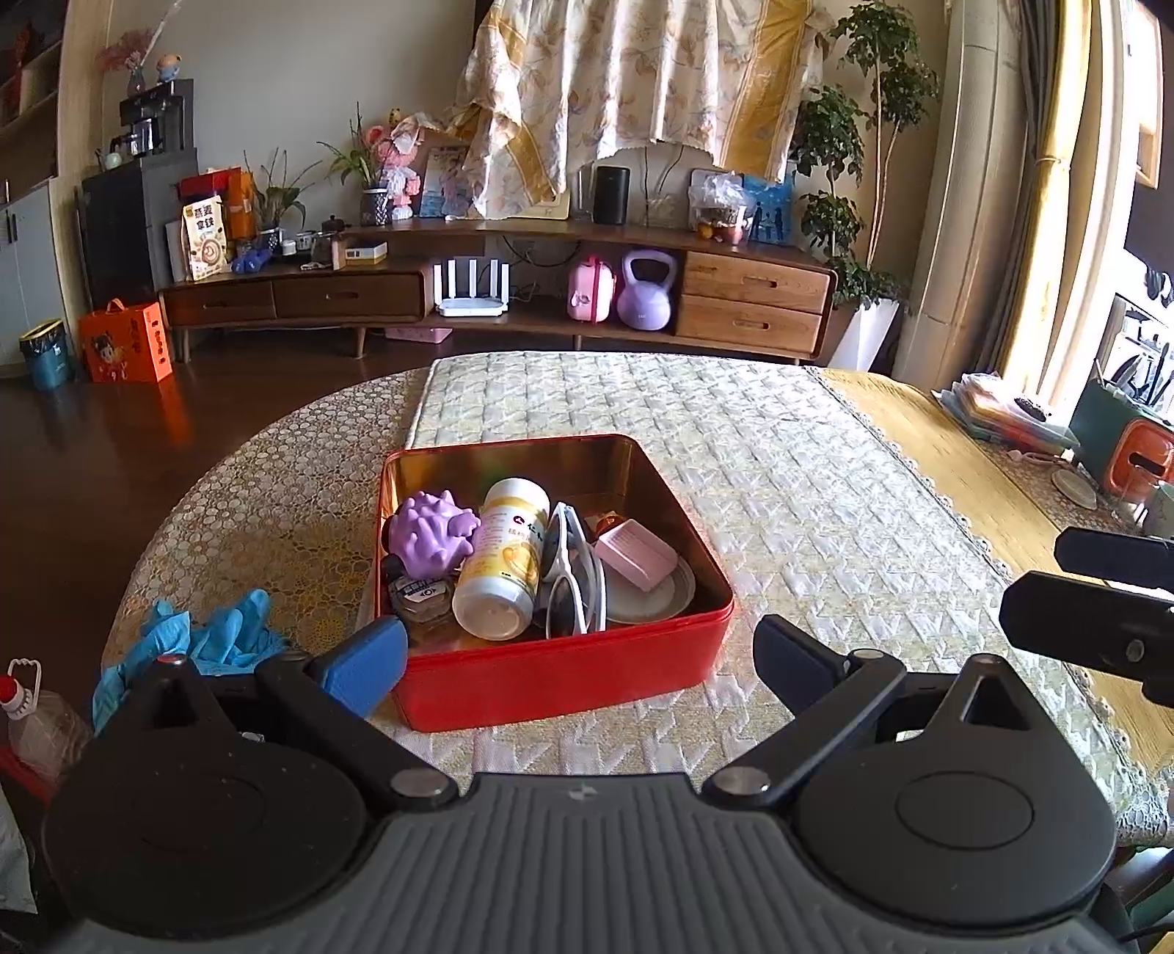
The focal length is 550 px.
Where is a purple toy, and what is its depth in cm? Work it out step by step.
Position in the image: (430, 531)
Edges: (403, 503), (458, 563)
Apparent span = √((458 − 403)² + (563 − 503)²) = 81 px
Physical span ≈ 4.7 cm
Depth = focal length × physical span ÷ apparent span = 550 × 4.7 ÷ 81 = 31.9 cm
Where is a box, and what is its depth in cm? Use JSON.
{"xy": [491, 684], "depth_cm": 24.5}
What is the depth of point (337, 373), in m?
1.708
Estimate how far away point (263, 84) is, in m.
1.445
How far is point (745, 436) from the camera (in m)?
0.549
